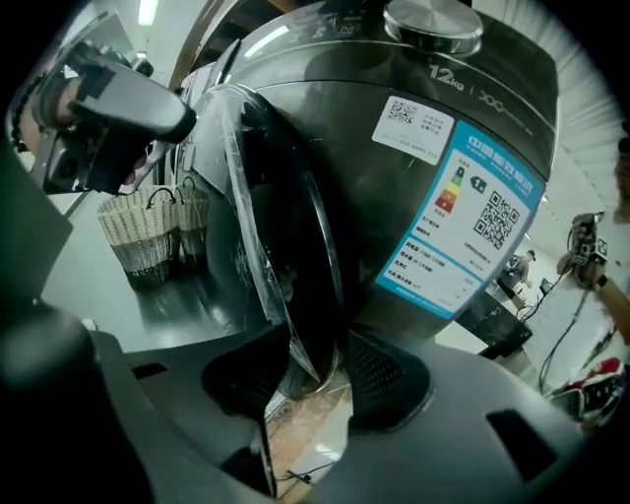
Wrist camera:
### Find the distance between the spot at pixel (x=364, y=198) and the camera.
That's 3.3in.

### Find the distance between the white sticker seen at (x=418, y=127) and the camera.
That's 2.2in.

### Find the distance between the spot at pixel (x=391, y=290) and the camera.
That's 3.6in.

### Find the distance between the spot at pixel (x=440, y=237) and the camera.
That's 2.7in.

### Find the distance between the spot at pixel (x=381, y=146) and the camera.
That's 2.8in.

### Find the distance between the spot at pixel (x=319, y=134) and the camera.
That's 3.4in.

